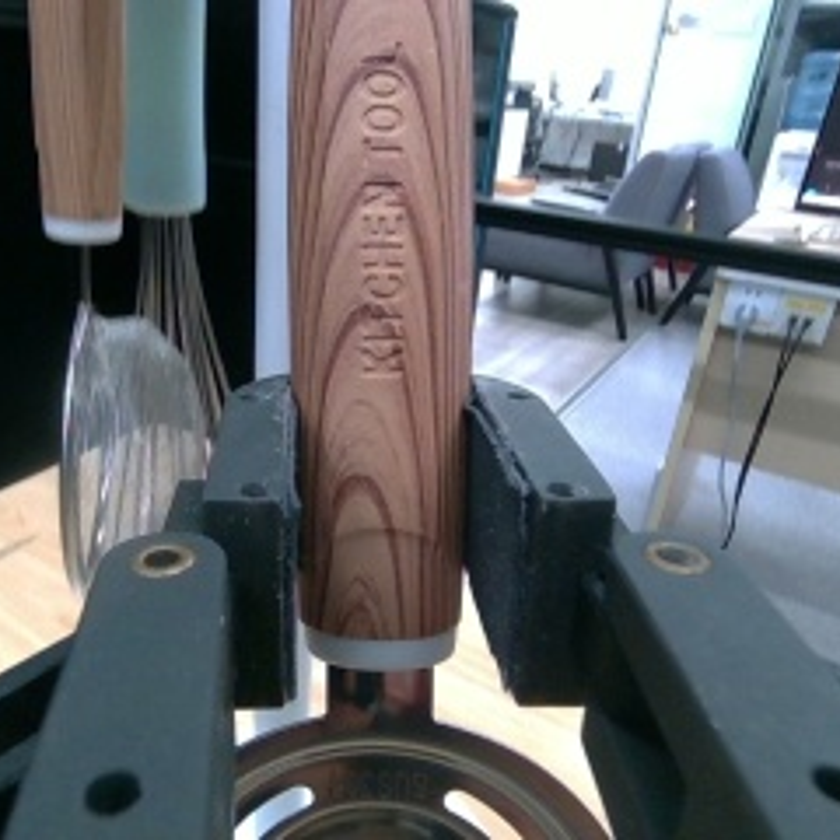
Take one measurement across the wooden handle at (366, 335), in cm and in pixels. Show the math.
Physical size ≈ 2.2 cm
Edges: (295, 335), (470, 335)
Apparent size = 470 - 295 = 175 px
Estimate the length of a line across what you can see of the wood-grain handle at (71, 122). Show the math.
Physical size ≈ 1.6 cm
Edges: (36, 122), (120, 122)
Apparent size = 120 - 36 = 84 px
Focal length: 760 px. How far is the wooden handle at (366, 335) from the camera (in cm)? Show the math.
Depth = focal length × physical size / apparent size = 760 × 2.2 / 175 = 9.6 cm
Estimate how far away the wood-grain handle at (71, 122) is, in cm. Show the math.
Depth = focal length × physical size / apparent size = 760 × 1.6 / 84 = 14.5 cm
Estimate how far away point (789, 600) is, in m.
1.686
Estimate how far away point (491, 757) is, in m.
0.087
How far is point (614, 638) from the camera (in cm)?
7.2
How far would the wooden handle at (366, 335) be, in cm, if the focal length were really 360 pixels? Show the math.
Depth = focal length × physical size / apparent size = 360 × 2.2 / 175 = 4.5 cm
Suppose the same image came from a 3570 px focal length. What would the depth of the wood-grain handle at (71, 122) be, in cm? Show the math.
Depth = focal length × physical size / apparent size = 3570 × 1.6 / 84 = 68.0 cm
